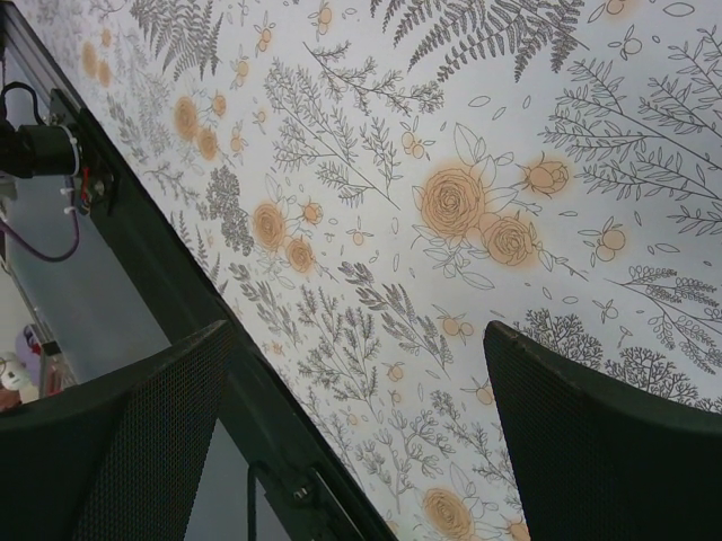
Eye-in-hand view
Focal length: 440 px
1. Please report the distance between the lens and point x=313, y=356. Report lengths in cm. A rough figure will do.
Estimated at 37cm.
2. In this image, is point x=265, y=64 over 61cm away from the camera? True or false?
False
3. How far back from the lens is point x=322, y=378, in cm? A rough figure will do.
Around 37cm.
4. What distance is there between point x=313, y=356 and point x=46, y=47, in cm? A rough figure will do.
About 58cm.
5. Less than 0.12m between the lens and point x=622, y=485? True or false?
True
